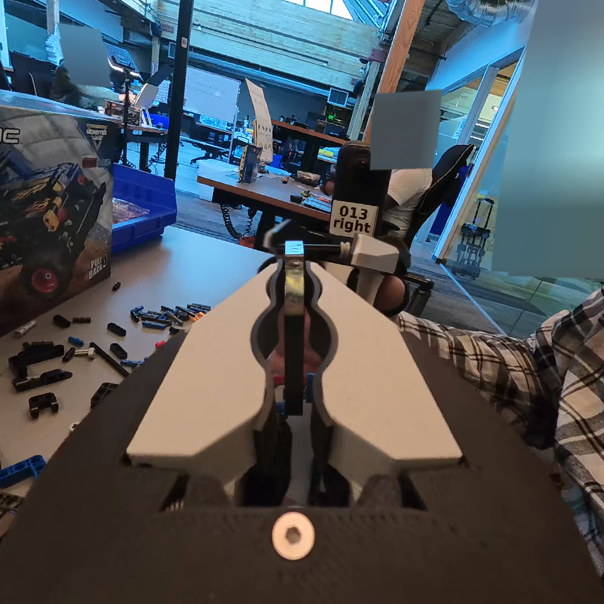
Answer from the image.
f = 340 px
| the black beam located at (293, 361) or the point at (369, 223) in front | black beam located at (293, 361) |
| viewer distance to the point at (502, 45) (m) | 4.06 |
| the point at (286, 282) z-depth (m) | 0.13 |
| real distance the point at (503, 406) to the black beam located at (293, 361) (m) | 0.32 |
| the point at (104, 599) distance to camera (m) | 0.04 |
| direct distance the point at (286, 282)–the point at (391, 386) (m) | 0.06 |
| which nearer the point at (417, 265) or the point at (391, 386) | point at (391, 386) |
